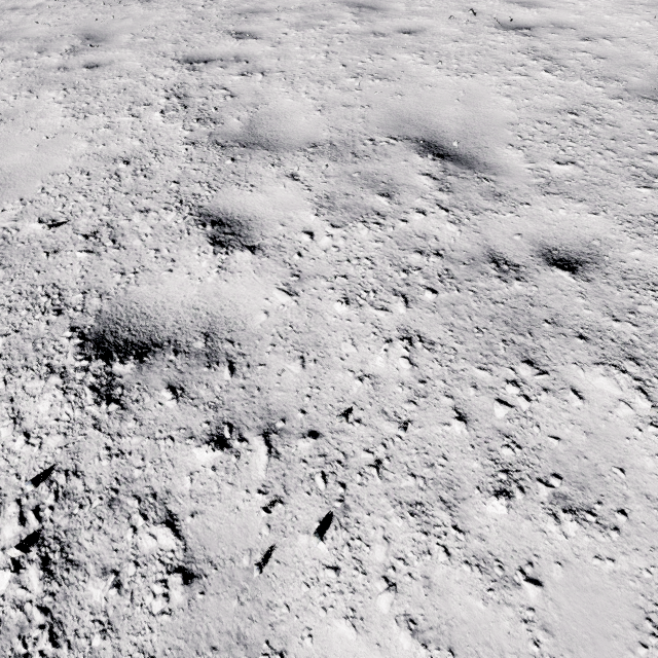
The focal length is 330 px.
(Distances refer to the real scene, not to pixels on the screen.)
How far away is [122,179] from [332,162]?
5.88ft

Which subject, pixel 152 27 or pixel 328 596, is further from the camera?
pixel 152 27

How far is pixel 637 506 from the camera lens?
4.56ft

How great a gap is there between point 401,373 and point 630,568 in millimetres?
1150

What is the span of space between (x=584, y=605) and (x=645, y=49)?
558 cm

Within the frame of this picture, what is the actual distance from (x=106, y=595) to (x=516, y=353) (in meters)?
2.16

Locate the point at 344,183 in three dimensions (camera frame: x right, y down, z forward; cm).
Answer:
(13, -117, 264)

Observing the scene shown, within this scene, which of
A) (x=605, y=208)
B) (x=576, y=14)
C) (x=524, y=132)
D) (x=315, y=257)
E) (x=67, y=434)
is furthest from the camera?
(x=576, y=14)

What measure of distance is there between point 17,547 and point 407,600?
5.23 ft

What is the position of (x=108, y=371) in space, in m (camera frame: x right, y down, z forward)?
(-1.21, 0.23, 1.81)

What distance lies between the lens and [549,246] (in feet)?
7.18

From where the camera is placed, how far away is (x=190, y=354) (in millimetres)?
1850

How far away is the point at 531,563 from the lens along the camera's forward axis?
130cm

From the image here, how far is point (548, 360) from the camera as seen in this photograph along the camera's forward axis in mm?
1747

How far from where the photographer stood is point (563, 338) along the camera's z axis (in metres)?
1.81

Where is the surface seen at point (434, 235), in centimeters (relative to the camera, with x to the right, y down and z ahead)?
(73, -64, 228)

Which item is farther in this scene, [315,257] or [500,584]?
[315,257]

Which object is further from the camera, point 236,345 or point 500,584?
point 236,345

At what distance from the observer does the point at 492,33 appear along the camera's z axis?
13.7ft

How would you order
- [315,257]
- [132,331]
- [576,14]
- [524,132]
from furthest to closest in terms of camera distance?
[576,14], [524,132], [315,257], [132,331]

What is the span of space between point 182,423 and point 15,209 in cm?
249

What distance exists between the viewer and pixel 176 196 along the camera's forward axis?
8.67ft

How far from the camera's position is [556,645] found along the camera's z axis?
118cm
